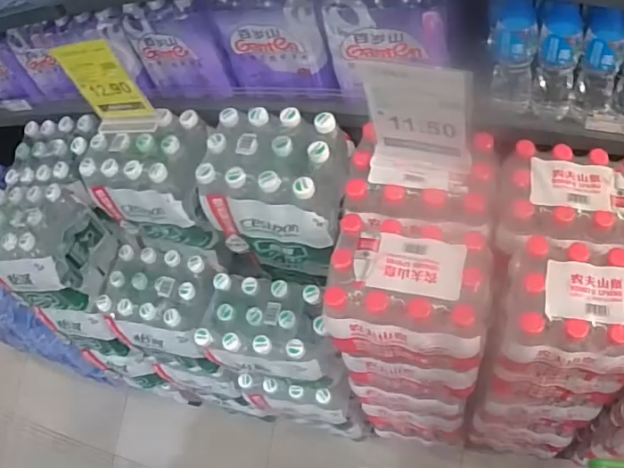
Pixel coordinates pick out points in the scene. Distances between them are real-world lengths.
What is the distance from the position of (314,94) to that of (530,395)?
2.195ft

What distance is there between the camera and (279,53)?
2.797ft

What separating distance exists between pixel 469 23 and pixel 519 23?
0.400 feet

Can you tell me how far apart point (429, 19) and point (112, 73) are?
528 mm

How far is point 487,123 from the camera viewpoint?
32.28 inches

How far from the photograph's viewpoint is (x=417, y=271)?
29.59 inches

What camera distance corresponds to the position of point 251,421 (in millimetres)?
1584

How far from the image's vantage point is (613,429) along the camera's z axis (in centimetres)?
94.6

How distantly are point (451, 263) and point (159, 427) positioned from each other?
1292 mm

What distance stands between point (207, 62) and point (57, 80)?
0.414m

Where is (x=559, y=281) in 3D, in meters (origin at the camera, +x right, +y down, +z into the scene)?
(0.334, 0.063, 0.687)

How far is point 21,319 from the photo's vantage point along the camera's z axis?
4.721 ft

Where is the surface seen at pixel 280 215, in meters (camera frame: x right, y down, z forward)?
(-0.052, -0.030, 0.900)

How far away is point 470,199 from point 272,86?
389mm

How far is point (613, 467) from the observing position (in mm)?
599

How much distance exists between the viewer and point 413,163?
0.814 metres

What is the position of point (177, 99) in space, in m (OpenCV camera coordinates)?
(-0.268, -0.255, 1.016)

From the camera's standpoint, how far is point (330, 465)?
4.949ft
